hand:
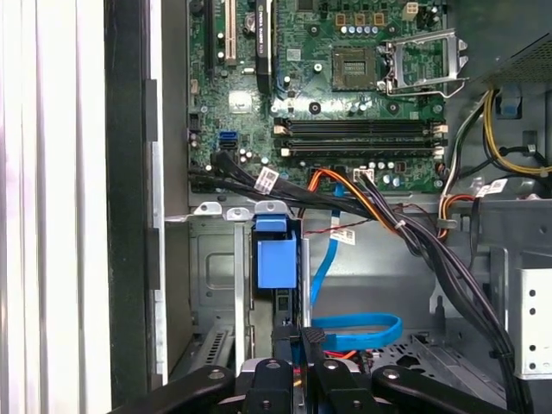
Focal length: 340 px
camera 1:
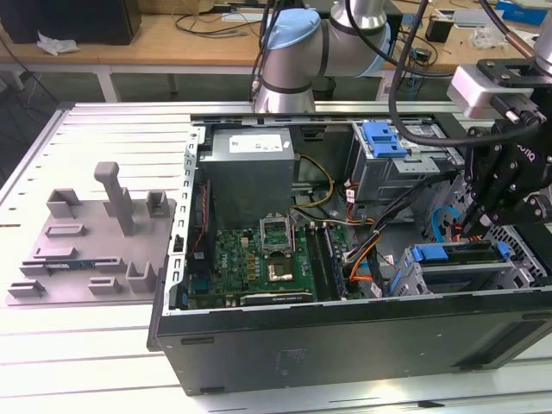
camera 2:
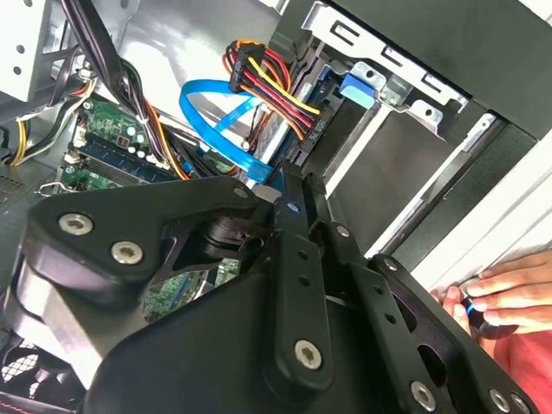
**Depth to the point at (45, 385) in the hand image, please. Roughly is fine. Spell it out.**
Thirty-five centimetres.

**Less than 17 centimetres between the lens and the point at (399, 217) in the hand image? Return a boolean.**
False

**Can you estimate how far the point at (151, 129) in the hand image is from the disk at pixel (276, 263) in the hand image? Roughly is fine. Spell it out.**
Ten centimetres.

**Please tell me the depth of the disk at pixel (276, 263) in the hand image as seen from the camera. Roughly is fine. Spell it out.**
Nineteen centimetres.

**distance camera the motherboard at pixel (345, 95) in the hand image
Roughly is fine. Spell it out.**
Thirty-three centimetres.

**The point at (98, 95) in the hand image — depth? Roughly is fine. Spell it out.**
Seventeen centimetres.

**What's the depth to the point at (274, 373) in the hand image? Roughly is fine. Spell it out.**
Eleven centimetres.

